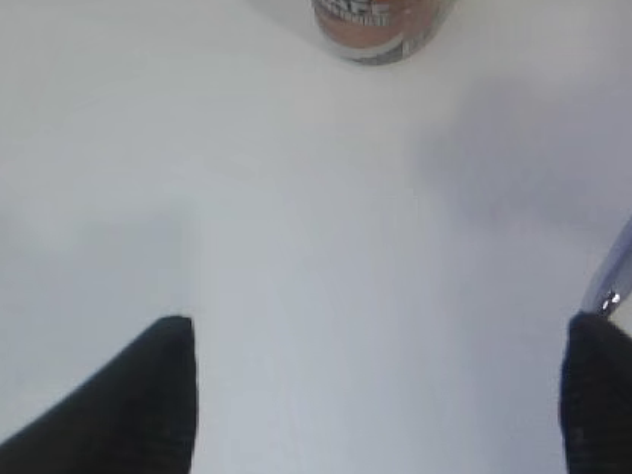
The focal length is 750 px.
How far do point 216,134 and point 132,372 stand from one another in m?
0.25

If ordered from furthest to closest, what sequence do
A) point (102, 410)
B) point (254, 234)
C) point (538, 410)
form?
point (254, 234)
point (538, 410)
point (102, 410)

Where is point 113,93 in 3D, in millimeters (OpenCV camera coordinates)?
(-94, -67, 352)

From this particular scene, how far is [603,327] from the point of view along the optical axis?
0.365 feet

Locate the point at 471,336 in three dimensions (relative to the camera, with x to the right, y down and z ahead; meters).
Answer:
(0.066, 0.042, 0.320)

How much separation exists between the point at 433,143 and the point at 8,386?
21.1 cm

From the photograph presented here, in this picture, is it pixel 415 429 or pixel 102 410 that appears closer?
pixel 102 410

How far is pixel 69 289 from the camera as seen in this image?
0.34 meters

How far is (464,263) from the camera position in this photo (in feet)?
1.07

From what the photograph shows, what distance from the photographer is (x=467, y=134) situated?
334 millimetres

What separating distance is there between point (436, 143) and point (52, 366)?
19.2cm

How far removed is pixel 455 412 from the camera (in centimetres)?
31.6

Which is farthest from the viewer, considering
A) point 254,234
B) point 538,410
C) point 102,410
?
point 254,234

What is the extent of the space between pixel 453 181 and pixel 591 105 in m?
0.07

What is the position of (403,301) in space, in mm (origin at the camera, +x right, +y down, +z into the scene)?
(38, 28, 324)

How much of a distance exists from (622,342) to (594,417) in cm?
1.1

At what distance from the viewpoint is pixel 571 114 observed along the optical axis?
331 mm

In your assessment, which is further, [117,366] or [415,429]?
[415,429]

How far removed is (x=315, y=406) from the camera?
1.054 feet

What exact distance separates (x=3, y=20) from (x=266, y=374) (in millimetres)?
210

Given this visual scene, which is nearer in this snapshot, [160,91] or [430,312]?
[430,312]

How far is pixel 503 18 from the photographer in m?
0.34

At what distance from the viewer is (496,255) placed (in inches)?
12.76
